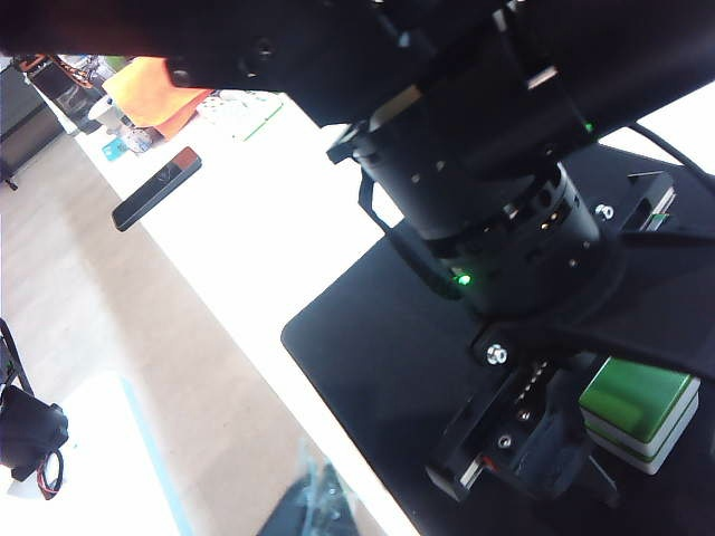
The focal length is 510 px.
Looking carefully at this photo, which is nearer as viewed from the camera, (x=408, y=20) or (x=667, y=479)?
(x=408, y=20)

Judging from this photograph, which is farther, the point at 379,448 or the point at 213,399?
the point at 213,399

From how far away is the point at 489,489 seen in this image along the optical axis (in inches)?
10.62

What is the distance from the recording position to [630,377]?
228 millimetres

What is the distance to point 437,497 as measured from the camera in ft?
0.92

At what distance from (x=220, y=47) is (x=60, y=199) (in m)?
3.99

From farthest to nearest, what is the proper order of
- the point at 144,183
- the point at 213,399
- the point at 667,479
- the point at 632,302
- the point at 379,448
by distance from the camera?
1. the point at 213,399
2. the point at 144,183
3. the point at 379,448
4. the point at 667,479
5. the point at 632,302

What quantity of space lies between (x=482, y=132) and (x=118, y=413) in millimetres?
465

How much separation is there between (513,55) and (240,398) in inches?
59.08

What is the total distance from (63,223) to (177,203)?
117.34 inches

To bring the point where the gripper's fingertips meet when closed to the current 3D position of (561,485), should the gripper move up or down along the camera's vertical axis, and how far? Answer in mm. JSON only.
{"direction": "down", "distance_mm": 42}

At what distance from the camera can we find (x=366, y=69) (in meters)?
0.13

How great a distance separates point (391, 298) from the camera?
15.36 inches

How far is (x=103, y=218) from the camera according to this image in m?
2.95

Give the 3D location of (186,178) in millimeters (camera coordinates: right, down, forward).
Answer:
(-257, -127, 735)

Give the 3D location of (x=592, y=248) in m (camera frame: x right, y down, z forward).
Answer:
(0.079, -0.006, 0.176)

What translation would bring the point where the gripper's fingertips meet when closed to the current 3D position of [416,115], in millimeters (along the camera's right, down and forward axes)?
(24, -82, 55)

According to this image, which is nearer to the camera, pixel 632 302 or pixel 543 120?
pixel 543 120

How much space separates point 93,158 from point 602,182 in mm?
991

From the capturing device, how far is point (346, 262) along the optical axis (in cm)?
44.9

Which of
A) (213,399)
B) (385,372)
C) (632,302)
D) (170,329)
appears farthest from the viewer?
(170,329)

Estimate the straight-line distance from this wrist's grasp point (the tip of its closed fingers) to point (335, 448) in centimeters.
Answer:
25.2

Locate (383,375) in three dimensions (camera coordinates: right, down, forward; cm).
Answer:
(1.4, 7.5, 34.8)

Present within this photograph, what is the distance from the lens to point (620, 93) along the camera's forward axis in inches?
5.14

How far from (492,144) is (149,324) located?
207.2 centimetres

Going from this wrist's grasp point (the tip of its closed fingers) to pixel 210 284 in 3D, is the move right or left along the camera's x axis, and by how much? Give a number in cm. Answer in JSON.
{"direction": "left", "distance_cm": 15.2}

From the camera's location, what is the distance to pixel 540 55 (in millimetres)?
132
